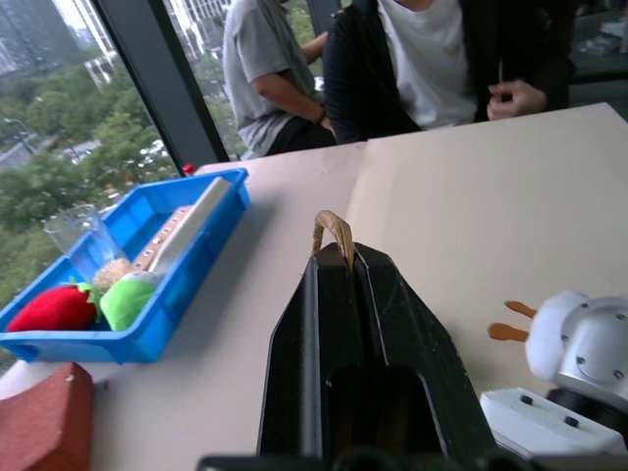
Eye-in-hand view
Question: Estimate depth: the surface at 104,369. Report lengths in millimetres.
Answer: 435 mm

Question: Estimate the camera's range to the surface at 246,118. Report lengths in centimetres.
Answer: 131.8 cm

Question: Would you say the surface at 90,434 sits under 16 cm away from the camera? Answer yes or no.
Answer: no

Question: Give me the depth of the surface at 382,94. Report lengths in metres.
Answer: 0.877 m

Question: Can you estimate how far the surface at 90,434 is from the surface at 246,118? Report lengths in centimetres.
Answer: 112.4 cm

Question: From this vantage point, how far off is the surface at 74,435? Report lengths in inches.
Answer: 13.6 in

